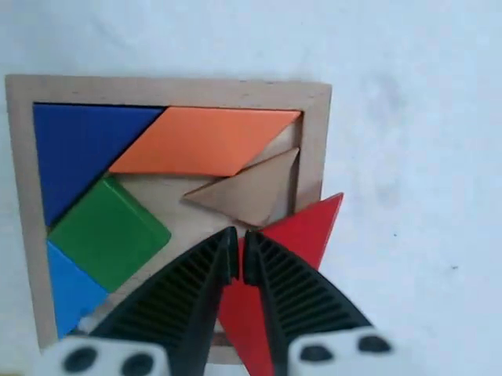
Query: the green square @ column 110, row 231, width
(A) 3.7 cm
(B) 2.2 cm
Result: A
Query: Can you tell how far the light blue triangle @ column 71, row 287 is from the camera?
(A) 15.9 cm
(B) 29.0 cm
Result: A
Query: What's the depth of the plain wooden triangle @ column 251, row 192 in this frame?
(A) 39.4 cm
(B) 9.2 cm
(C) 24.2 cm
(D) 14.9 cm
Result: D
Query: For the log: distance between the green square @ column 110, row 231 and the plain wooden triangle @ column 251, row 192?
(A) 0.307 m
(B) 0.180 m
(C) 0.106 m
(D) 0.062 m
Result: D
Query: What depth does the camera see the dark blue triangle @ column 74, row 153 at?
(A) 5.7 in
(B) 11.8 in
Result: A
